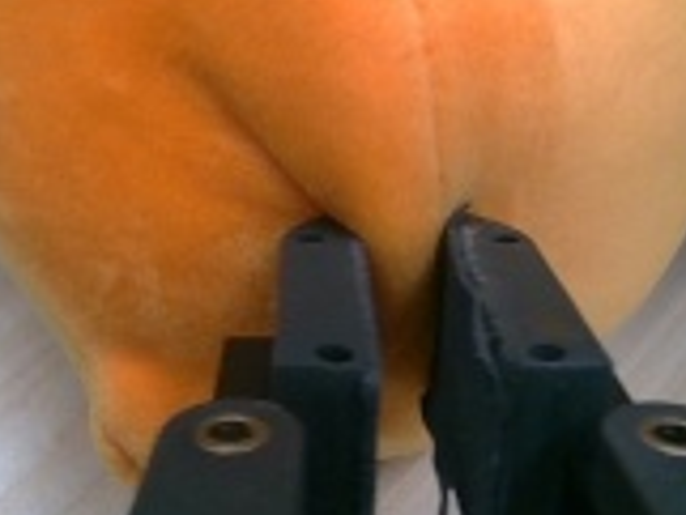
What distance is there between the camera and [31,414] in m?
0.160

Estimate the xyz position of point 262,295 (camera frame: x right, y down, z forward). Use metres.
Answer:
(-0.009, 0.004, 0.102)

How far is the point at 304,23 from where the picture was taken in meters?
0.086

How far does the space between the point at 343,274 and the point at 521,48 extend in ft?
0.097

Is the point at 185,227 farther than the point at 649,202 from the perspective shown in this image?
No

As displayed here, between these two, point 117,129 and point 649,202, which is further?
point 649,202

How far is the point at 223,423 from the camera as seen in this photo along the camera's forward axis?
2.86 inches

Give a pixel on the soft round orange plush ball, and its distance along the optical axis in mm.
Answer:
(270,14), 87 mm

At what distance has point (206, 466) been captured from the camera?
0.067 meters

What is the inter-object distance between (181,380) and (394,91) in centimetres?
4.6

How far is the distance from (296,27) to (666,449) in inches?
1.93

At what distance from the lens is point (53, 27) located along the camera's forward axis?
0.094m

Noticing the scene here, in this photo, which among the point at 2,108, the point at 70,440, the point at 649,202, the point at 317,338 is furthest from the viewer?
the point at 70,440

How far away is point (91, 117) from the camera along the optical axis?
9.6 centimetres

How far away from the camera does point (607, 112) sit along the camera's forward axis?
0.102 meters

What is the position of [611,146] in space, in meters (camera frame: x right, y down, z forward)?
(0.031, -0.013, 0.106)

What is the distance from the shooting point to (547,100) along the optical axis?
9.7 cm
